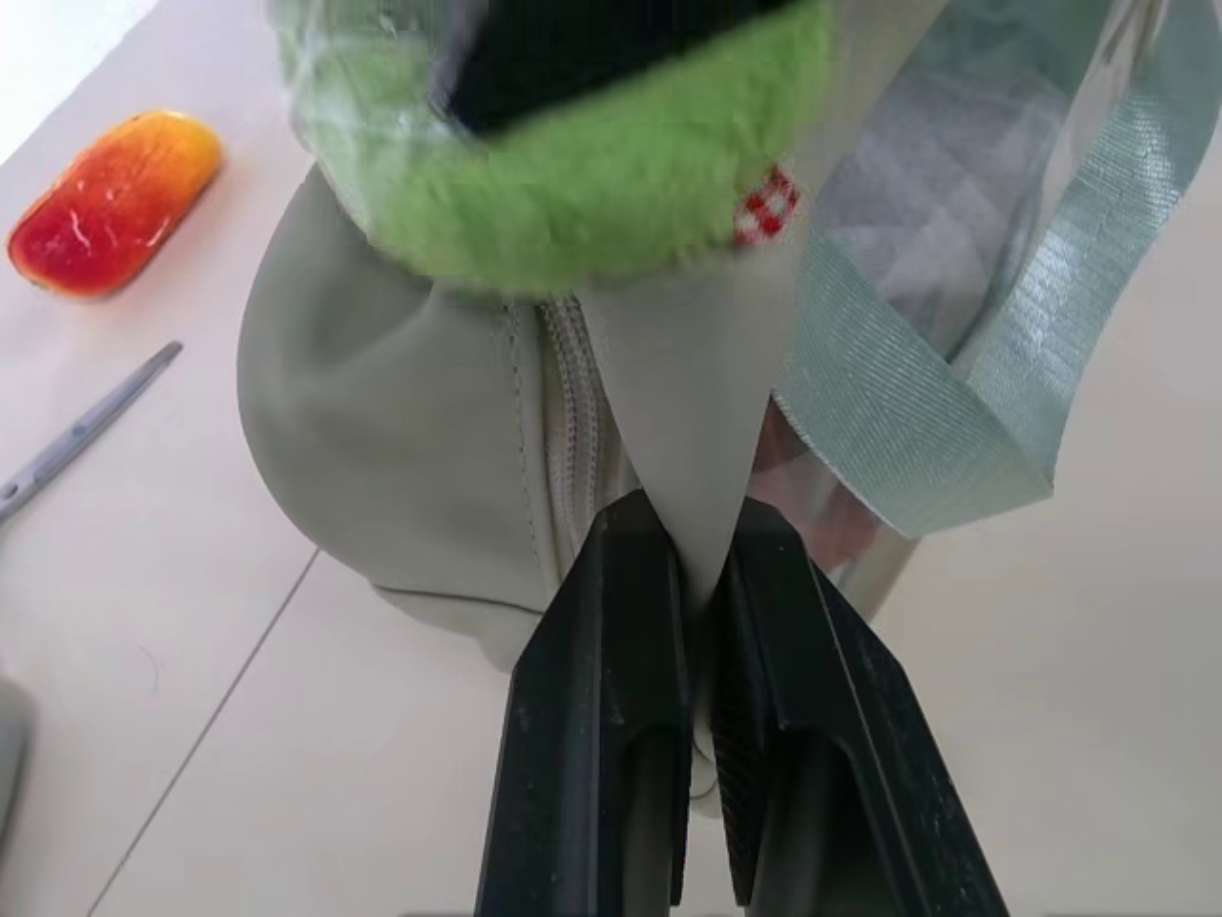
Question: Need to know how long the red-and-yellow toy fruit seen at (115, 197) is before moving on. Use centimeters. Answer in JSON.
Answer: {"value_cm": 11.3}

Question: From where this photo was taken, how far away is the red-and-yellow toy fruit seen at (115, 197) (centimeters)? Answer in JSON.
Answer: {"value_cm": 35.7}

